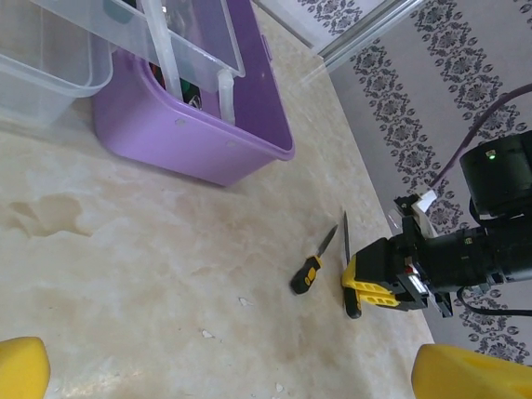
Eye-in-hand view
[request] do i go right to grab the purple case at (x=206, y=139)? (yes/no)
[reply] No
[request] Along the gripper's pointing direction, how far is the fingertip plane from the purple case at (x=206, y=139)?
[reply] About 0.184 metres
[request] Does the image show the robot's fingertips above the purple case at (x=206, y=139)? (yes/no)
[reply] No
